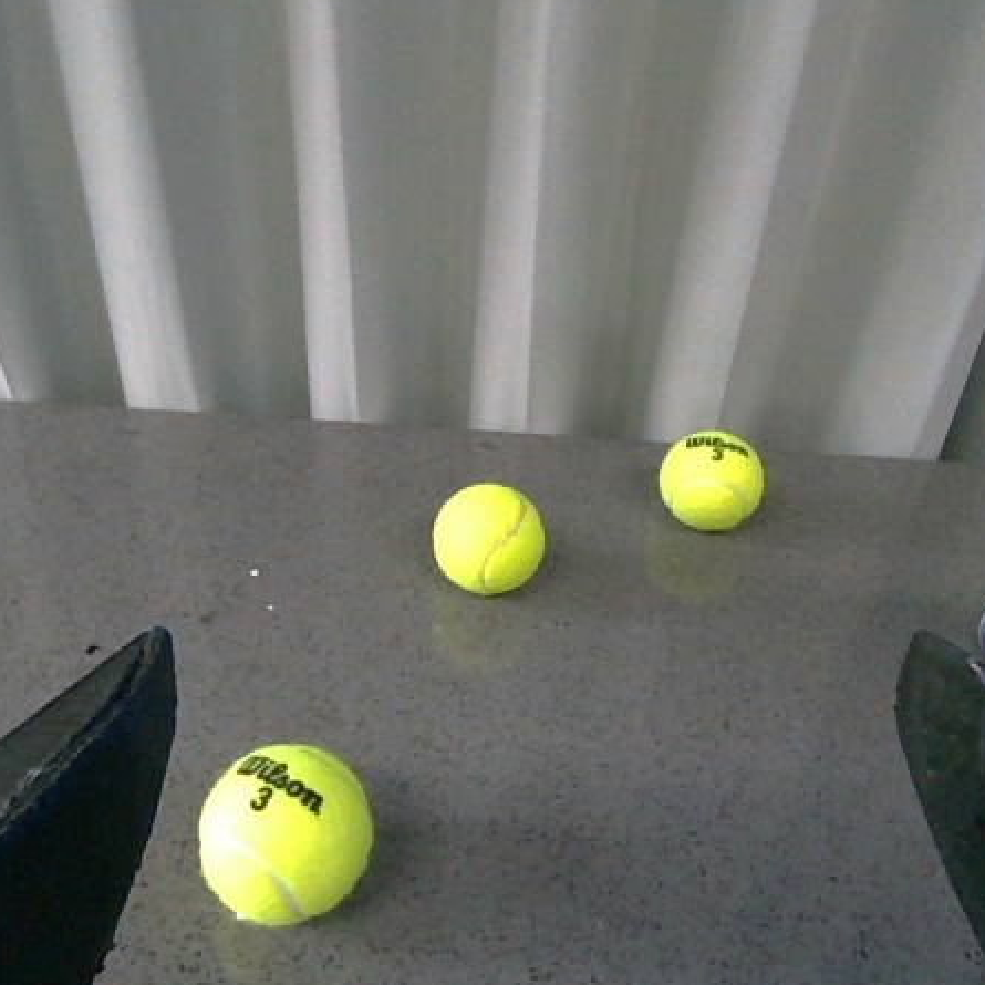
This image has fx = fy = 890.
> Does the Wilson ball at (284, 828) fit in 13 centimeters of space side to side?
Yes
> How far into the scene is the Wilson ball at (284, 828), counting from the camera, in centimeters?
The camera is 32.1 centimeters from the Wilson ball at (284, 828).
